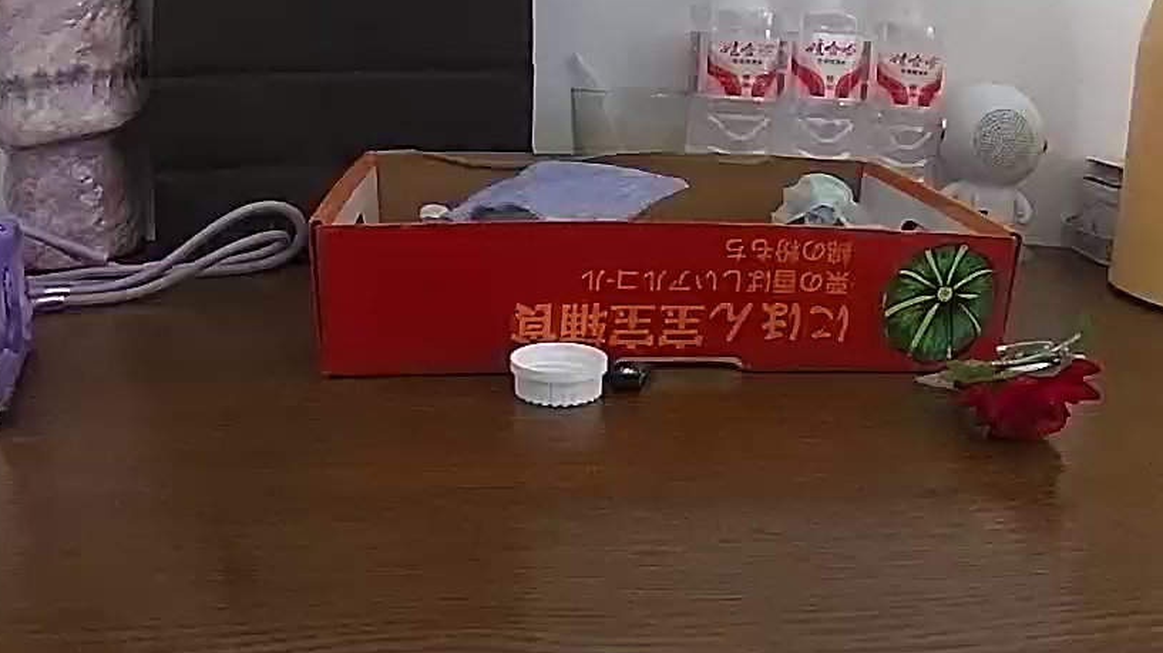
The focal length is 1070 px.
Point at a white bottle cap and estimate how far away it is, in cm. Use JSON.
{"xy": [555, 376], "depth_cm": 43.0}
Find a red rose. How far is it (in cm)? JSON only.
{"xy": [1032, 394], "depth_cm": 40.0}
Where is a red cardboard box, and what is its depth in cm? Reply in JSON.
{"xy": [672, 322], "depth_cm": 46.5}
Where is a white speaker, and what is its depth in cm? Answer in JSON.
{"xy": [1000, 142], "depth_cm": 71.1}
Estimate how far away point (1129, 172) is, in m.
0.651
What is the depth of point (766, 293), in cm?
46.5
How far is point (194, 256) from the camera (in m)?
0.602
